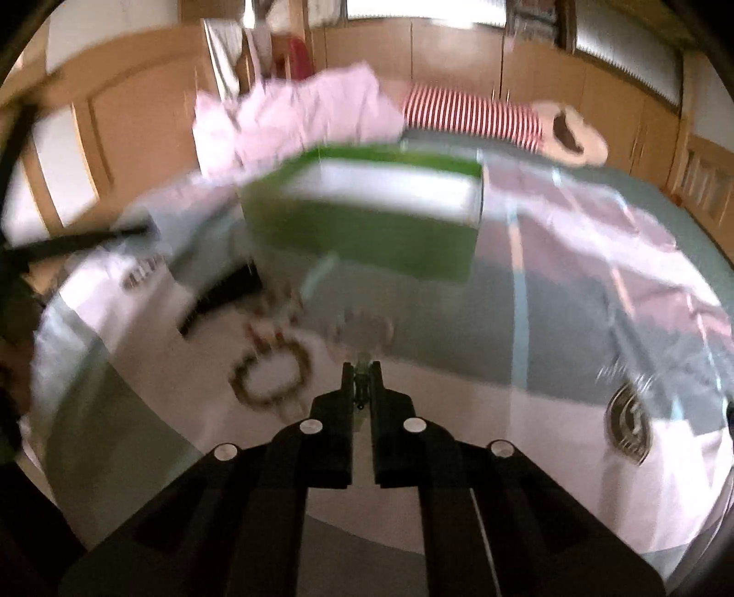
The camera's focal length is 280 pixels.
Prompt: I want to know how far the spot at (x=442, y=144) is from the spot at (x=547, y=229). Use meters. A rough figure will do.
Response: About 0.50 m, straight-line.

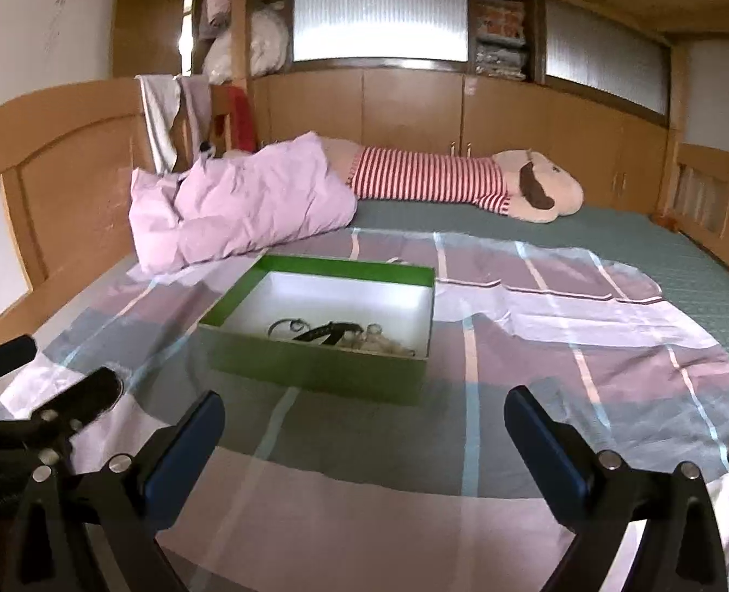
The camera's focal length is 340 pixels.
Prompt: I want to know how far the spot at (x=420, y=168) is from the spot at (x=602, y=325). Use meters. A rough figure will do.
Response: About 0.77 m, straight-line.

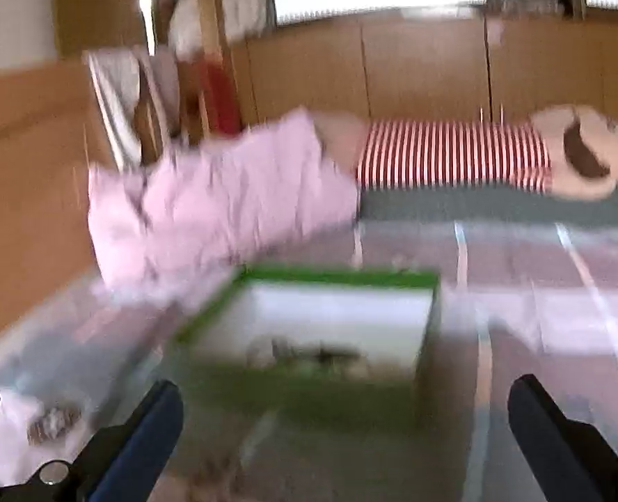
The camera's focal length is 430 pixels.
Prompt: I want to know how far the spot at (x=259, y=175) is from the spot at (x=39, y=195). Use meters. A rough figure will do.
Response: About 0.45 m, straight-line.

